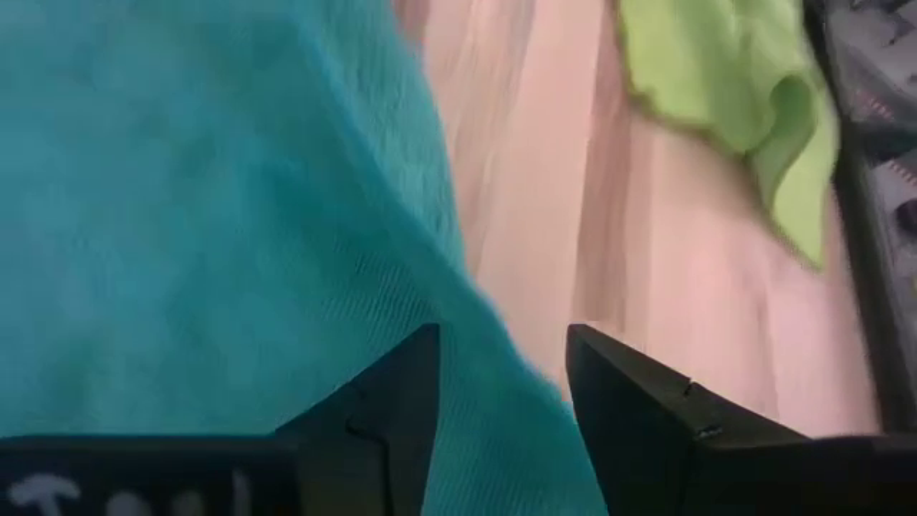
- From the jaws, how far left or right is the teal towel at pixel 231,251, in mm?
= 77 to the left
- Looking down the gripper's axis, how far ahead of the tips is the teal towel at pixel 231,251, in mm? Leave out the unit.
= 31
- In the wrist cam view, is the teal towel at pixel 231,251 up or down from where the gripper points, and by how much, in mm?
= 11 up
